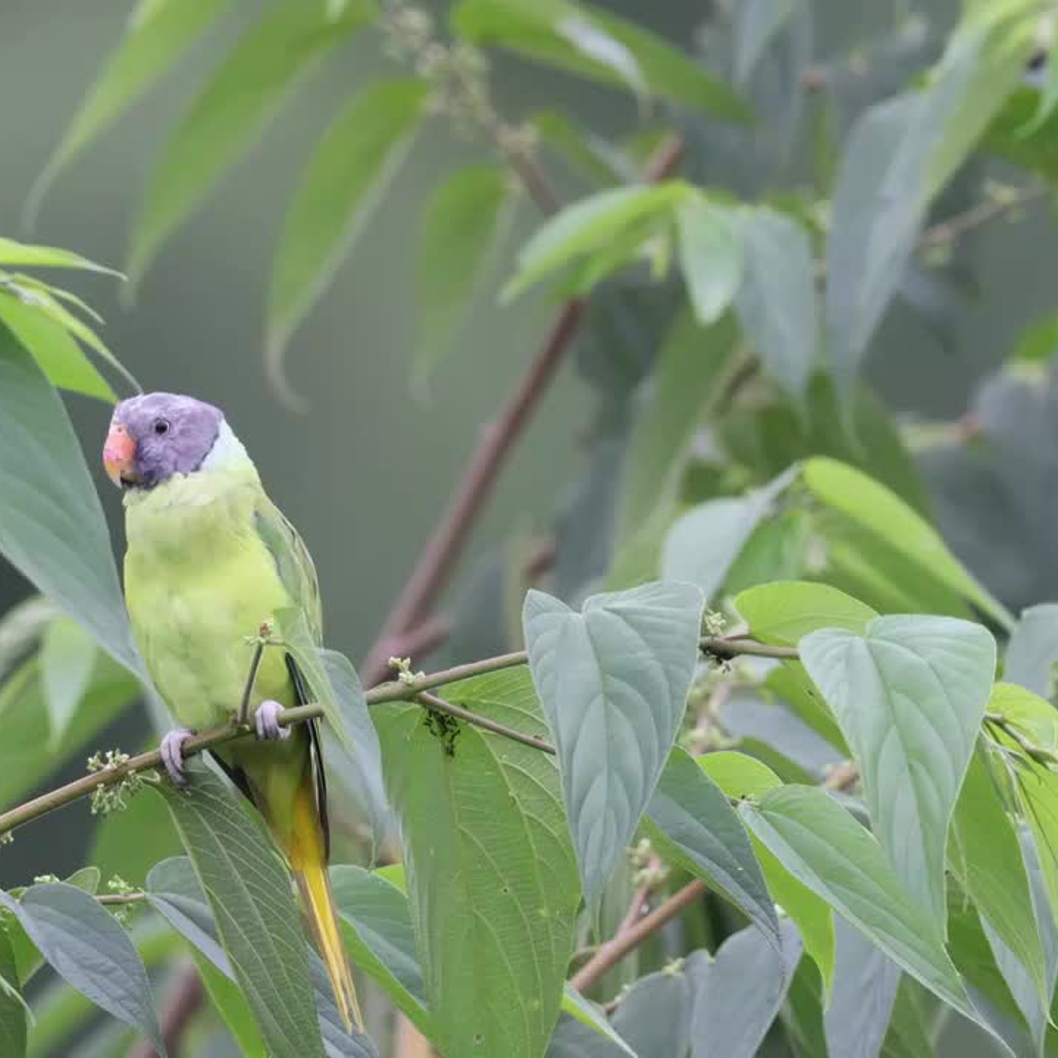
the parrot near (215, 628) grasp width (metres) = 0.08
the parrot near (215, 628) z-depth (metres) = 1.36
